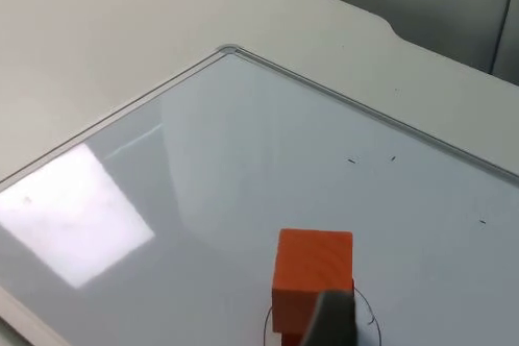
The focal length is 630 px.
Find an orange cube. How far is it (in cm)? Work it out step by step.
Position in the image: (313, 262)
Endpoints: (273, 281), (351, 281)
Apparent size = 351 − 273 = 78 px
Actual size ≈ 4.8 cm
Distance from the camera = focal length × actual size / apparent size = 630 × 4.8 / 78 = 38.8 cm
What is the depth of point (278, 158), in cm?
62.4
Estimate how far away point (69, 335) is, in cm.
47.0
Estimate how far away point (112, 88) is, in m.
0.705
